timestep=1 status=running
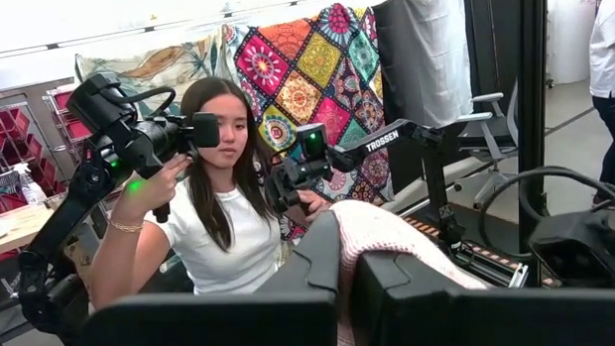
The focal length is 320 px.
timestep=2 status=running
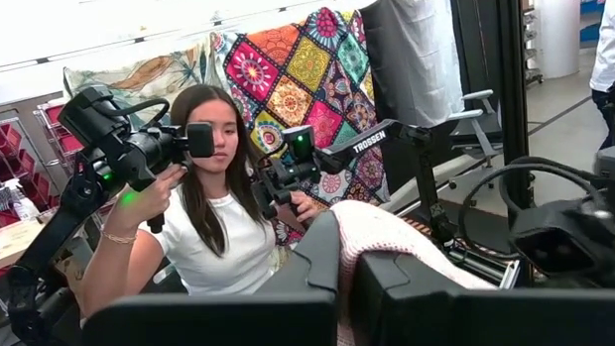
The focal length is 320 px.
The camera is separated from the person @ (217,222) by 0.90 metres.
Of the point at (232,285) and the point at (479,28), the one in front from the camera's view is the point at (232,285).
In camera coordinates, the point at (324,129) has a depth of 2.70 metres.
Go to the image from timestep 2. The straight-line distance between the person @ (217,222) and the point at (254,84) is 1.60 metres.
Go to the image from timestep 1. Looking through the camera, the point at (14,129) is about 2.93 metres away.
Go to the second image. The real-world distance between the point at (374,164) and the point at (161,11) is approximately 2.79 metres.
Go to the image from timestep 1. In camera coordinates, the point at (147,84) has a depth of 1.94 metres.
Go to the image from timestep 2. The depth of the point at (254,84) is 2.29 metres.
